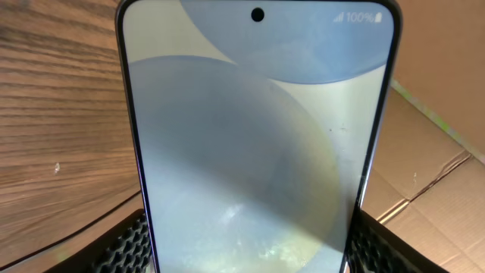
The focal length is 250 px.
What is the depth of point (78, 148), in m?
0.198
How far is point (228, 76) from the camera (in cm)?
6.4
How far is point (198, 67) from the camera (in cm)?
6.3
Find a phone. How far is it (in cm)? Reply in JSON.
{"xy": [256, 76], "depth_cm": 6.4}
